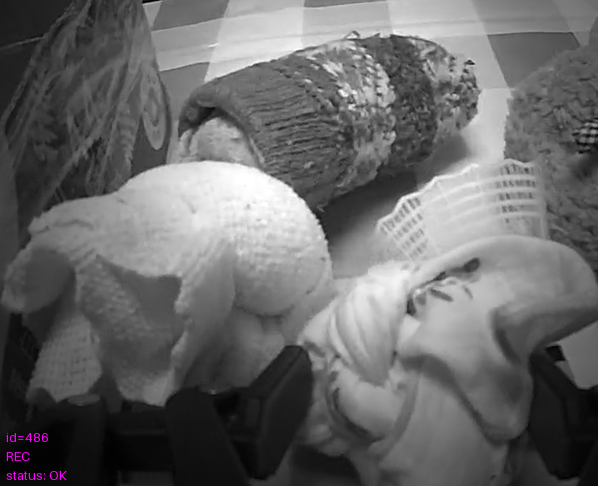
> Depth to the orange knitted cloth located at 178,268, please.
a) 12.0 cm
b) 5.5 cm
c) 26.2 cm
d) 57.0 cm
a)
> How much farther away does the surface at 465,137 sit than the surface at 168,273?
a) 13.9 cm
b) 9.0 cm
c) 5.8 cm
a)
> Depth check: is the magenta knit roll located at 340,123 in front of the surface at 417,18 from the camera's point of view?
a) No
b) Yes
b)
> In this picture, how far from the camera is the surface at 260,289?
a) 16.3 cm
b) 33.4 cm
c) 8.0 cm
a)
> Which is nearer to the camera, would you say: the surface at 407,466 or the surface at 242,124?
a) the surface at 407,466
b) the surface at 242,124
a)
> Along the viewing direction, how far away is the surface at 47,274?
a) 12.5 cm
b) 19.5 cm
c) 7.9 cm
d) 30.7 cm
a)
